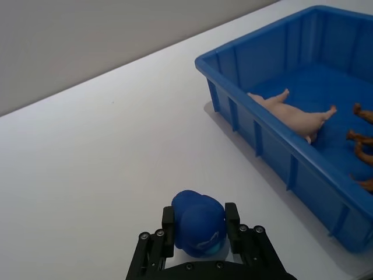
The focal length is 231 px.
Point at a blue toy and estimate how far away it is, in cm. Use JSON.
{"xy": [199, 222], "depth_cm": 15.4}
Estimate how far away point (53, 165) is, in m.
0.298
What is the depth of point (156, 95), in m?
0.360
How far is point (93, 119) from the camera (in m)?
0.353
